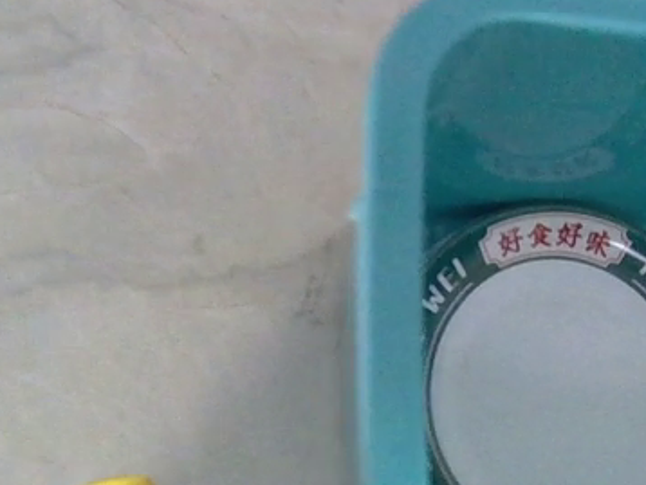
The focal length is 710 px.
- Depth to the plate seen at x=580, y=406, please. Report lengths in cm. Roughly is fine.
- 33 cm
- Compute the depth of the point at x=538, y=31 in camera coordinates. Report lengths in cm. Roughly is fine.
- 19 cm
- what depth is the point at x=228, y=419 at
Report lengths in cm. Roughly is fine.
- 33 cm
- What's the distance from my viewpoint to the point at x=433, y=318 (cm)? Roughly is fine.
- 32 cm
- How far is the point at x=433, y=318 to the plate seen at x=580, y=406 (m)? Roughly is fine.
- 0.08 m
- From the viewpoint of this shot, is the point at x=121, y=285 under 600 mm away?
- Yes
